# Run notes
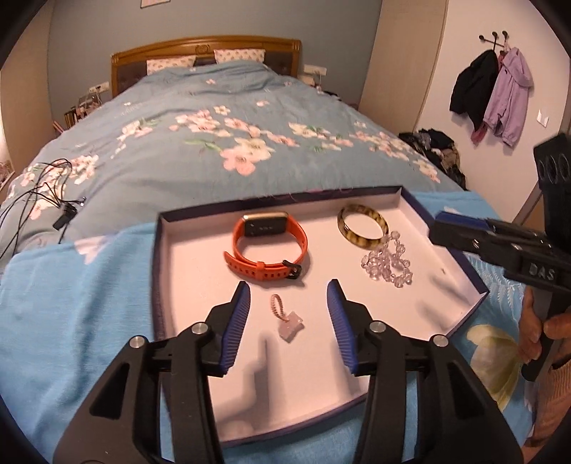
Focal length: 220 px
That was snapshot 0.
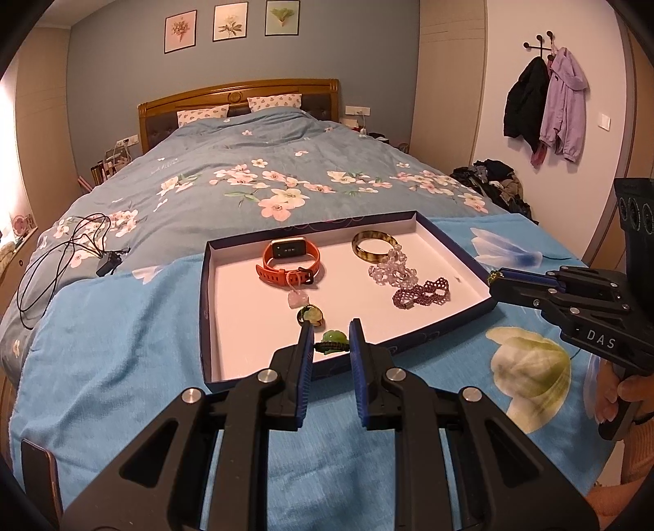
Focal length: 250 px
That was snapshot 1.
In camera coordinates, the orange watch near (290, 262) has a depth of 30 centimeters.
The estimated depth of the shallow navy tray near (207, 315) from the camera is 20 centimeters.
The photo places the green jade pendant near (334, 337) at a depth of 13 centimeters.
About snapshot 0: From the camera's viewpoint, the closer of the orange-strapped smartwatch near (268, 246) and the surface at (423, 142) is the orange-strapped smartwatch near (268, 246).
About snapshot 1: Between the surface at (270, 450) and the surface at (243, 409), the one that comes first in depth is the surface at (243, 409).
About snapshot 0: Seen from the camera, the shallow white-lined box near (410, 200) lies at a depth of 26 centimeters.
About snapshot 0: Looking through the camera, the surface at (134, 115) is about 59 centimeters away.
